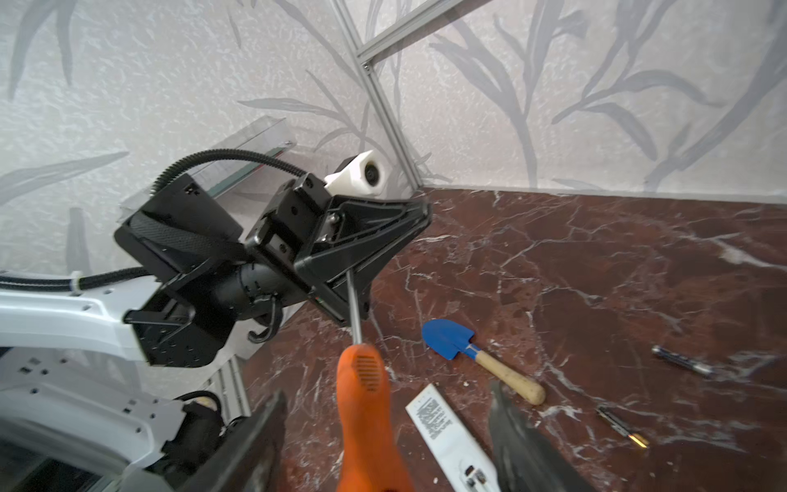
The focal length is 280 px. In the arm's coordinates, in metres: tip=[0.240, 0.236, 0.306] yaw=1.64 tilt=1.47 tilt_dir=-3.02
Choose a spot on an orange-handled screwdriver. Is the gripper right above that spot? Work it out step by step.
Orange-handled screwdriver: pixel (373, 465)
Spot straight below the gripper: (400, 428)
Gap right in the image ~ -0.007 m
Gap up in the image ~ -0.013 m
Image right, in the arm's axes = (cos(yaw), sin(yaw)) = (cos(1.64), sin(1.64)) = (-0.069, 0.998)
Image up, in the arm's axes = (-sin(yaw), cos(yaw)) = (-0.998, -0.069)
Move = gap right * image right + gap up * image up = -0.007 * (-0.069, 0.998) + (-0.013) * (-0.998, -0.069) = (0.013, -0.006) m
Goal = tip + move = (0.240, 0.236) + (0.013, -0.006) = (0.253, 0.230) m
Distance to move = sqrt(0.013**2 + (-0.006)**2) = 0.014 m
Lined up (within 0.02 m)? 0.014 < 0.02, so yes
